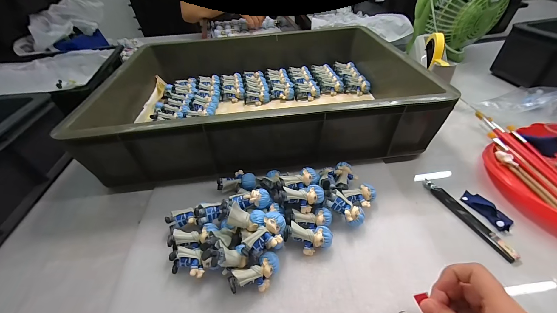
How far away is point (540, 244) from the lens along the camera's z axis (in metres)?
0.300

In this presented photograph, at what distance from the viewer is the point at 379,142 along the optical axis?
17.02 inches

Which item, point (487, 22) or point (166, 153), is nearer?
point (166, 153)

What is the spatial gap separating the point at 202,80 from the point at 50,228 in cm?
45.3

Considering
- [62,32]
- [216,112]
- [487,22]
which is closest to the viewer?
[216,112]

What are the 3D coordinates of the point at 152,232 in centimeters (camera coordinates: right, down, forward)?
(-18.4, 11.2, 34.3)

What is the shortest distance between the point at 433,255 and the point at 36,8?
4.247 feet

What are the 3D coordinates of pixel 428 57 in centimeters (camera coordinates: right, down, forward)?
(35.4, -23.3, 55.3)

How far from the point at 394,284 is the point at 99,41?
45.57 inches

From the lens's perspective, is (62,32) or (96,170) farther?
(62,32)

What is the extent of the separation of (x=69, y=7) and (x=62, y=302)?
3.104ft

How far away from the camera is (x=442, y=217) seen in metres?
0.338

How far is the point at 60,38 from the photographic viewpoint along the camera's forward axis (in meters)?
0.724

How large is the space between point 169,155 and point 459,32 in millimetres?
796

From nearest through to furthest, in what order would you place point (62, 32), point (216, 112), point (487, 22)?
point (216, 112) → point (487, 22) → point (62, 32)

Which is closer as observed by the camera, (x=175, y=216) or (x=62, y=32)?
(x=175, y=216)

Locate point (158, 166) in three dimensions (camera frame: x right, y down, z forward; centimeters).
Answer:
(-20.2, 1.7, 39.6)

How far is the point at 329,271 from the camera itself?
0.292 m

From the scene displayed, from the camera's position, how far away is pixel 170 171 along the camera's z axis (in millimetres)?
412

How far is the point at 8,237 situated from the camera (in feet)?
1.146

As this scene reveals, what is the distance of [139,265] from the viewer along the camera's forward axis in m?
0.310

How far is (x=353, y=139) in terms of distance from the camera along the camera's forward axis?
45.0 centimetres

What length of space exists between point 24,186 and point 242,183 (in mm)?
356
